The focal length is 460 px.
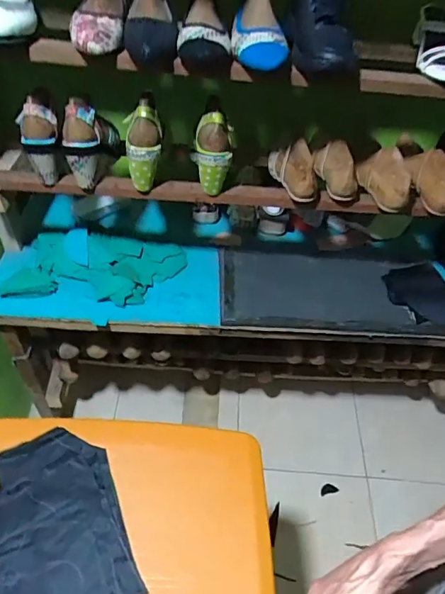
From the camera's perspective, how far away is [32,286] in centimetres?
101.8

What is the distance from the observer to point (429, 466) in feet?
4.902

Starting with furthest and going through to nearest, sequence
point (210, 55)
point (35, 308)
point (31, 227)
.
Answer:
1. point (31, 227)
2. point (35, 308)
3. point (210, 55)

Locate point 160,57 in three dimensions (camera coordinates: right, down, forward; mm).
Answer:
(-93, -359, 688)

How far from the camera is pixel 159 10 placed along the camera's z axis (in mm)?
720

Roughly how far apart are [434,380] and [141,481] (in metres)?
1.029

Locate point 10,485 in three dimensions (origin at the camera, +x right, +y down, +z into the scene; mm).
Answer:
(-299, 266, 649)

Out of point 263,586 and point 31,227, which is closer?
point 263,586

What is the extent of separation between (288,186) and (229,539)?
631mm

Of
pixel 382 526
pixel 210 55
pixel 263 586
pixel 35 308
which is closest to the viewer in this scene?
pixel 263 586

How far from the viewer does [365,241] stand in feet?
4.071

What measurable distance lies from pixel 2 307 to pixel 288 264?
668mm

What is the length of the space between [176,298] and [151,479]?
462mm

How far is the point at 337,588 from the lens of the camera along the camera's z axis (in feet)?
1.499

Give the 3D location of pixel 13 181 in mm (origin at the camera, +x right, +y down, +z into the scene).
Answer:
(-396, -220, 872)

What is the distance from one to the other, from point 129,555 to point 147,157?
61.5cm

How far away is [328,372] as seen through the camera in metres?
1.433

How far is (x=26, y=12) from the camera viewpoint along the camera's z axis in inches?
26.70

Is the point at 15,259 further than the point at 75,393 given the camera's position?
No

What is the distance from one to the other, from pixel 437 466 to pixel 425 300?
2.362ft

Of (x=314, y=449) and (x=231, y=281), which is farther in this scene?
(x=314, y=449)

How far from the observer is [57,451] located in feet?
2.254

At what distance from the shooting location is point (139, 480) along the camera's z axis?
2.191ft
